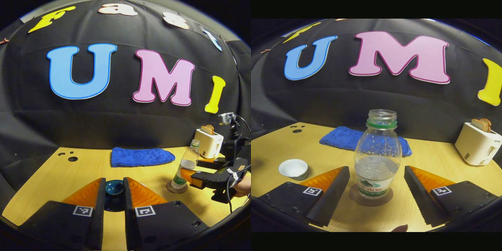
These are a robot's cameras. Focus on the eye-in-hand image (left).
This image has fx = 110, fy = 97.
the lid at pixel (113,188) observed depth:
0.115 m.
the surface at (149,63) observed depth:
0.455 m.
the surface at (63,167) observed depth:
0.432 m.
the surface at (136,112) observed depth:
0.555 m.
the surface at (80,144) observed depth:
0.619 m.
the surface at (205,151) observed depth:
0.568 m.
